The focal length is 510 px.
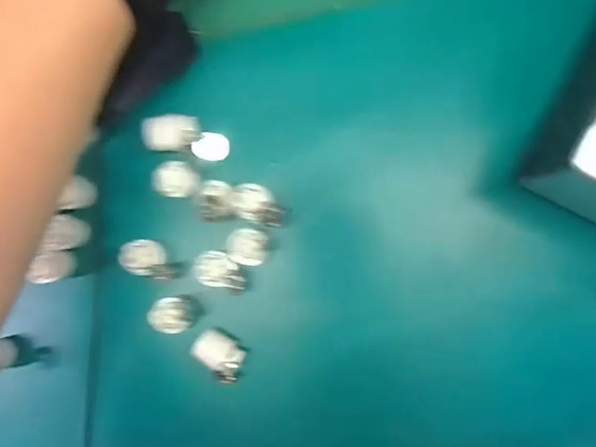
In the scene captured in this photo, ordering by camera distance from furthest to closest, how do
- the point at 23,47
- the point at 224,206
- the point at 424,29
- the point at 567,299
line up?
the point at 567,299, the point at 424,29, the point at 224,206, the point at 23,47

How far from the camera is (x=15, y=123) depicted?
206mm

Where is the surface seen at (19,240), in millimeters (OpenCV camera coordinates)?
(-124, 8, 224)

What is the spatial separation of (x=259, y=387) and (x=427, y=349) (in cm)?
15.0

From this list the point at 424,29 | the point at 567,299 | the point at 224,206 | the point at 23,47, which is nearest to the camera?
the point at 23,47

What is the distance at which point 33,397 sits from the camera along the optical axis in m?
0.327

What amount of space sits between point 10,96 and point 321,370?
0.326 metres

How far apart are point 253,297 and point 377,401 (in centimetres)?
14.4

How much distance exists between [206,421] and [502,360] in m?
0.247

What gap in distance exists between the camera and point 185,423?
0.385 metres

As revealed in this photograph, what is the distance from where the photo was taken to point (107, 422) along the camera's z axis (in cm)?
34.6

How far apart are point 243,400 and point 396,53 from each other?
0.289 m

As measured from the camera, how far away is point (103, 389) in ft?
1.137

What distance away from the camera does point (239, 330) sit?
418 millimetres

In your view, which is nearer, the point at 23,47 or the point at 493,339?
the point at 23,47

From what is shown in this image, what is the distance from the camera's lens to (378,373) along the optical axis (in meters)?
0.447

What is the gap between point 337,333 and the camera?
0.448 meters

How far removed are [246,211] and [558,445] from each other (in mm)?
311

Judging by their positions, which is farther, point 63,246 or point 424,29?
point 424,29

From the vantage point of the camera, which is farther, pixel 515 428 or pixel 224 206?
pixel 515 428

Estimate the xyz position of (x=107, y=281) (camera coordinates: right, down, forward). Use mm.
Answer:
(-130, 40, 343)

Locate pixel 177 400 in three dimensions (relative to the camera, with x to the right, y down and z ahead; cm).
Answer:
(-9.3, 13.6, 38.3)

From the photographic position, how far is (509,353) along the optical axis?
0.426 metres
